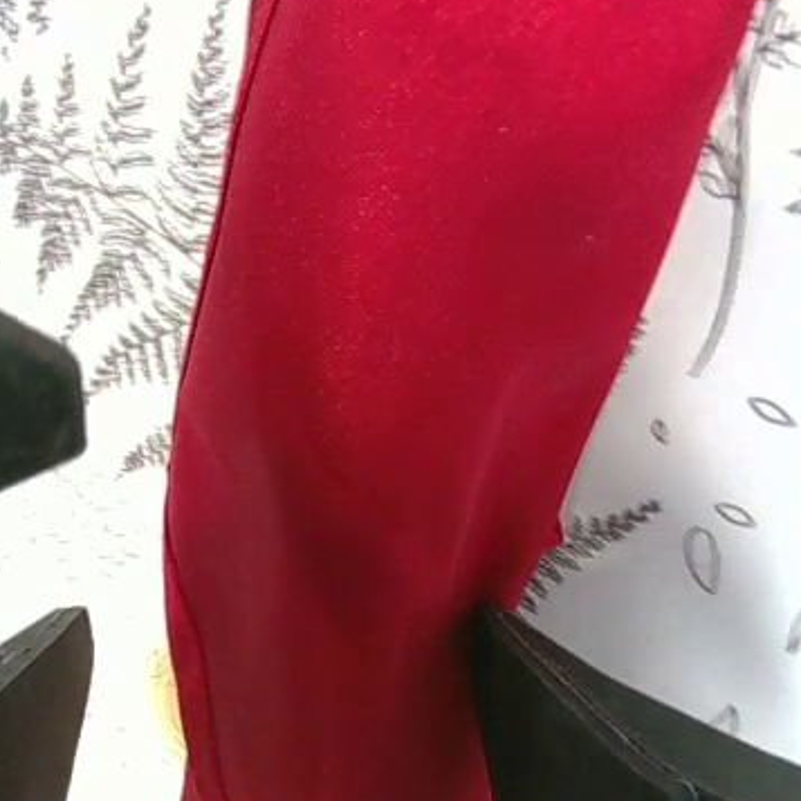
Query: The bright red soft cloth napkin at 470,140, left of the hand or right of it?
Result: right
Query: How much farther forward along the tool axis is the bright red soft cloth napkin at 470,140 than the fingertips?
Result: ~2.3 cm
